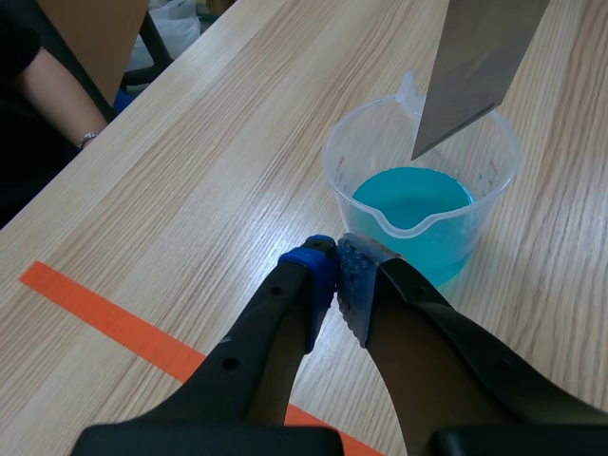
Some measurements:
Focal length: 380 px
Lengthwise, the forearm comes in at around fourteen centimetres.
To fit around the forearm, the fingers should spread eight centimetres.
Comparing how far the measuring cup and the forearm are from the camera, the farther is the forearm.
